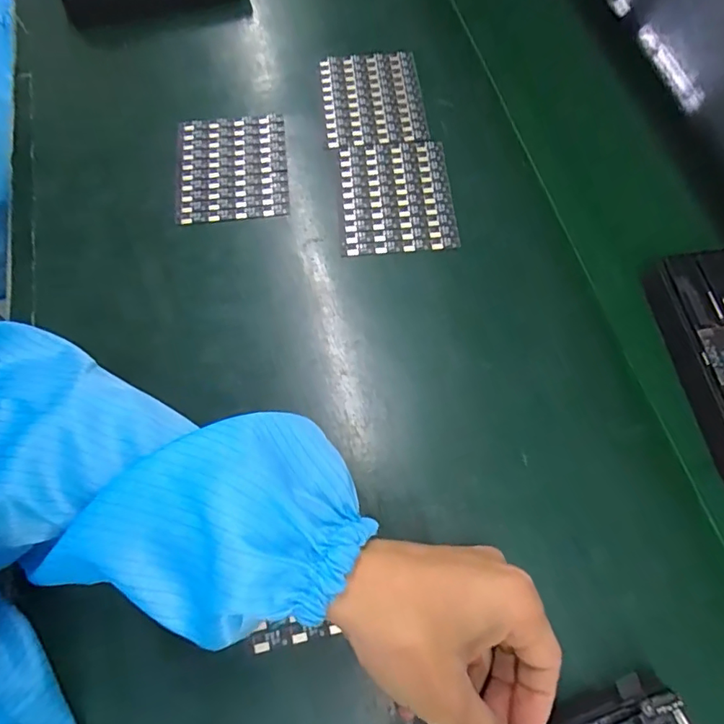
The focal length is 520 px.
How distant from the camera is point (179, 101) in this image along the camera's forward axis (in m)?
0.546

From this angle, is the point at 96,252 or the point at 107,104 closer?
the point at 96,252

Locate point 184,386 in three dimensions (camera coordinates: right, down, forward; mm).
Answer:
(-115, 16, 334)

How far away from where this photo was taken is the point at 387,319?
1.125 ft

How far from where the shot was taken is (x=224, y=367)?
0.340m

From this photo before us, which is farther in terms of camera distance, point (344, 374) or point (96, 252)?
point (96, 252)

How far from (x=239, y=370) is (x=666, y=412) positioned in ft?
0.893

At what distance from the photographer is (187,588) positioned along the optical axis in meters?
0.215

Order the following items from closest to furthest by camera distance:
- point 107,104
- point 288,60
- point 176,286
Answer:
point 176,286
point 288,60
point 107,104

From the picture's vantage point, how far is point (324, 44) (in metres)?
0.473

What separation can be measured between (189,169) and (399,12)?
273mm

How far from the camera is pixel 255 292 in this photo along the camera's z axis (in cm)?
35.8

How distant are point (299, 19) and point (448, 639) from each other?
54.0 centimetres

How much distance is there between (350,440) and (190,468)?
0.117 m

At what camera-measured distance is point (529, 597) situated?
22.3 centimetres

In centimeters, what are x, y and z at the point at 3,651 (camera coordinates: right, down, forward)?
(-18.2, 14.7, 26.2)

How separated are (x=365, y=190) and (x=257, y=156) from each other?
3.63 inches

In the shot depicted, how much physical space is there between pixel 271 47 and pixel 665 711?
54.4 cm

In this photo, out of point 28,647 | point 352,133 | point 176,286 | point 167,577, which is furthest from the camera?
point 352,133

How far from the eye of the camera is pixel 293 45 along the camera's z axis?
46.9 centimetres

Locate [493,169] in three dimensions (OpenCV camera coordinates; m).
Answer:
(0.100, -0.146, 0.390)

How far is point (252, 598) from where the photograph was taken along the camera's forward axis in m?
0.199
